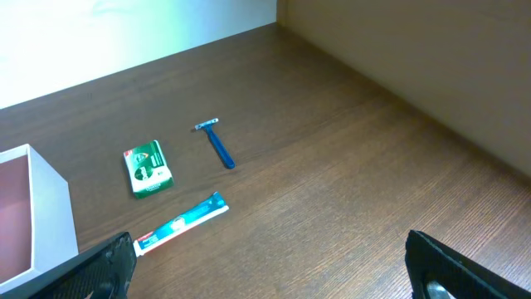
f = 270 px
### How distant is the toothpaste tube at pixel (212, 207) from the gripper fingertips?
~30 cm

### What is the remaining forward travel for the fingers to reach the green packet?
~28 cm

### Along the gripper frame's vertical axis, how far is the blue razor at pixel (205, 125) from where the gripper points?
down 10 cm

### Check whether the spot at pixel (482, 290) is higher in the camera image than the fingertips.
no

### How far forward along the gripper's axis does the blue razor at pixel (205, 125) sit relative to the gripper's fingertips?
~40 cm

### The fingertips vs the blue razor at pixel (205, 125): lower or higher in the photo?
lower

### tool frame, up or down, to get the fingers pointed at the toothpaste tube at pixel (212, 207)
down

